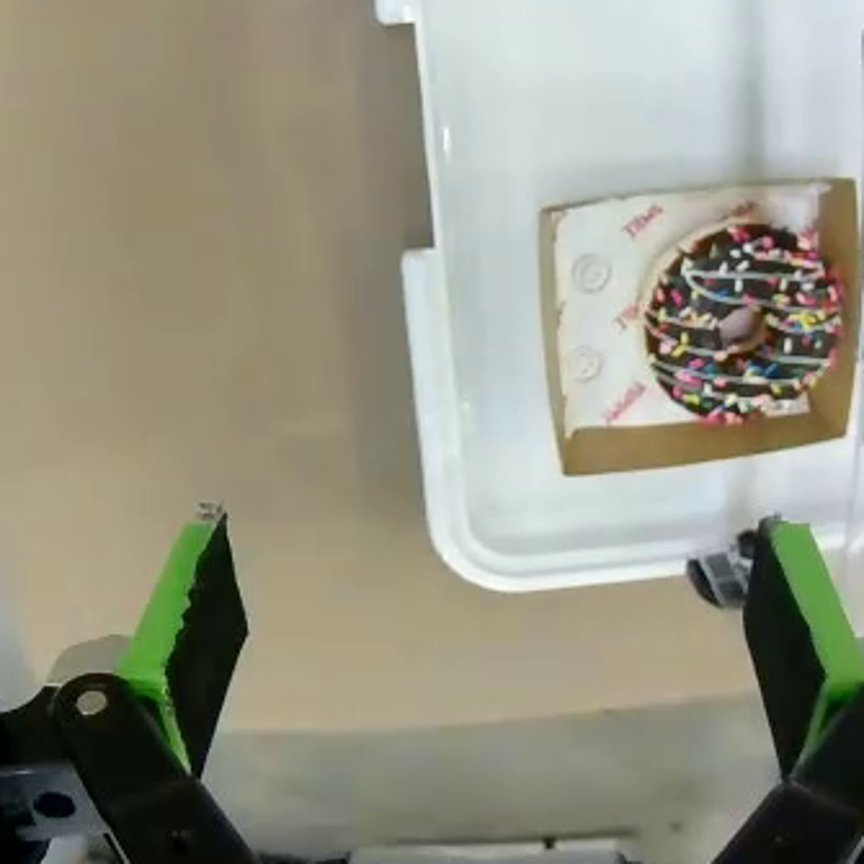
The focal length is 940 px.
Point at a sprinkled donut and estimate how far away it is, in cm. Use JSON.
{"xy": [738, 313], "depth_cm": 40.5}
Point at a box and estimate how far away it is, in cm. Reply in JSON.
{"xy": [607, 248], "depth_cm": 41.1}
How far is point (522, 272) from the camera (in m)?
0.43
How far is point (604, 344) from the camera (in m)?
0.42
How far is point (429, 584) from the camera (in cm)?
48.9
